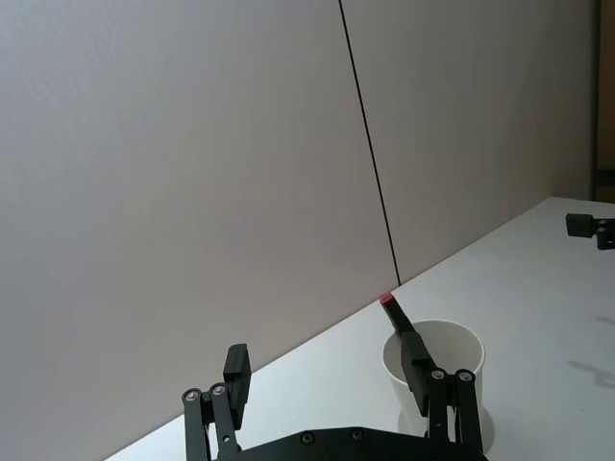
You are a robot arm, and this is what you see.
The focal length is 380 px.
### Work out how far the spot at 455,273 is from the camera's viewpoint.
approximately 62.2 cm

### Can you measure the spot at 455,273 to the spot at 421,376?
approximately 50.3 cm

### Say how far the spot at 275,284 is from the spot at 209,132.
approximately 21.7 cm

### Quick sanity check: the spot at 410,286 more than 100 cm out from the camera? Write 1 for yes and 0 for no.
0

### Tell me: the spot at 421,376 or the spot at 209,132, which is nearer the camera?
the spot at 421,376

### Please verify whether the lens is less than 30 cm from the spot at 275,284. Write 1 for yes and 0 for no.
0

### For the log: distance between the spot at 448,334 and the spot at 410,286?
approximately 27.6 cm

